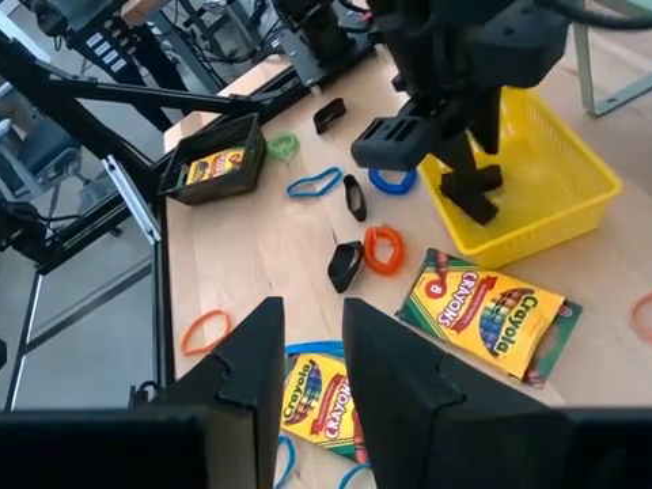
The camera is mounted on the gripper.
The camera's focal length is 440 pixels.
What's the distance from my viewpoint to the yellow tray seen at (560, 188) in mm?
373
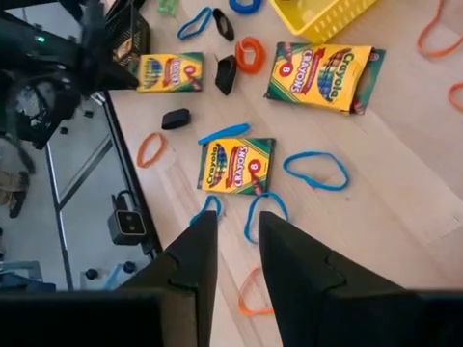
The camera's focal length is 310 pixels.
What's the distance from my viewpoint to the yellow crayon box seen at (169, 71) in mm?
501
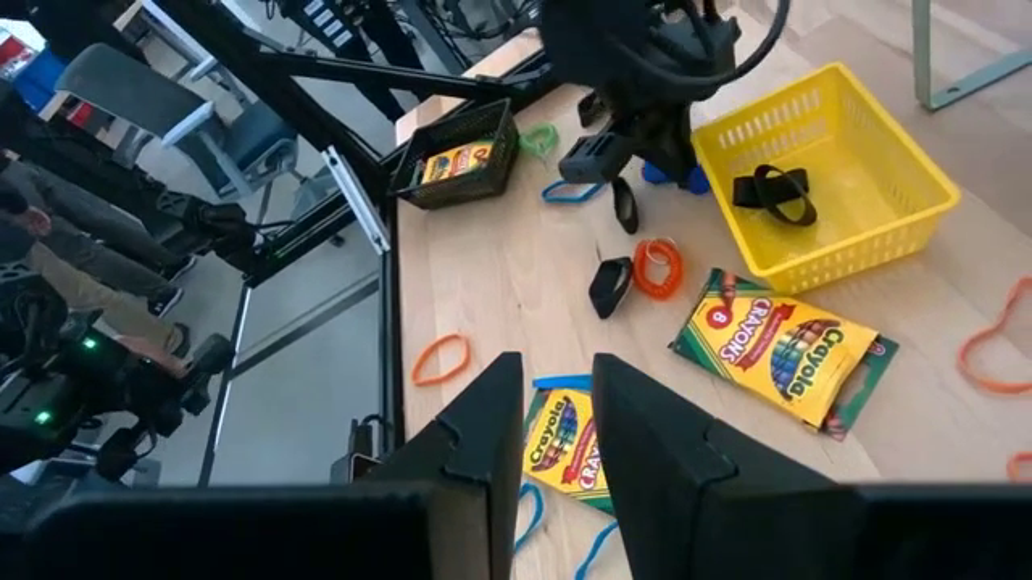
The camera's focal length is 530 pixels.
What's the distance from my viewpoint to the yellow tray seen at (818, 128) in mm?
406
